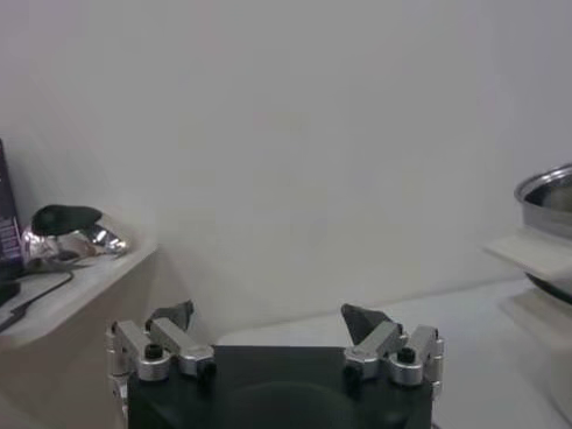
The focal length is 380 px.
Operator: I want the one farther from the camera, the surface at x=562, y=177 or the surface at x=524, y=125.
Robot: The surface at x=524, y=125
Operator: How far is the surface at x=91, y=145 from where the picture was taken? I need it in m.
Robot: 0.683 m
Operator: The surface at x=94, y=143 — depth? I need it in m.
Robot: 0.682 m
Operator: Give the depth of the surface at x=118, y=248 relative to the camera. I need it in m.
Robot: 0.649 m
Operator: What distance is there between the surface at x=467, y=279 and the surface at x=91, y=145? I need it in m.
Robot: 0.720 m
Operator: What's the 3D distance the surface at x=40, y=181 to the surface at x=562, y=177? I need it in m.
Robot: 0.812 m
